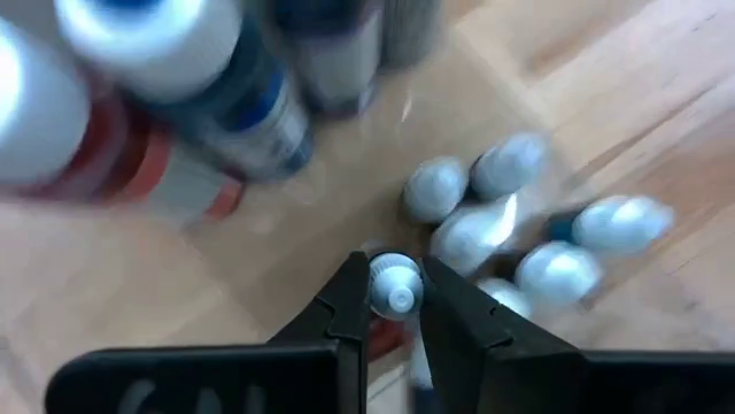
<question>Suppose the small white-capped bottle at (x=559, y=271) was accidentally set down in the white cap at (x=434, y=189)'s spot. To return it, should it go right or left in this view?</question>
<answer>right</answer>
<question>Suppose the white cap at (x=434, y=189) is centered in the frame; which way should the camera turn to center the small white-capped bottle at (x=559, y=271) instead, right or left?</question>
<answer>right</answer>
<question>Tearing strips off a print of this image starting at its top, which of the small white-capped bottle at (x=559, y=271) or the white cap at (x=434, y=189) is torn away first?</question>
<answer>the white cap</answer>
